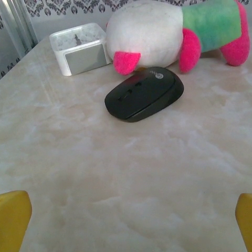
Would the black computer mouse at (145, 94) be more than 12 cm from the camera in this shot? Yes.
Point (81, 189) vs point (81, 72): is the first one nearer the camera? Yes.
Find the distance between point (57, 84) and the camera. The camera is 30.5 cm from point (57, 84).
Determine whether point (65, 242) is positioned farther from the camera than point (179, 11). No.
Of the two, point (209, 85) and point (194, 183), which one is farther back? Point (209, 85) is further.
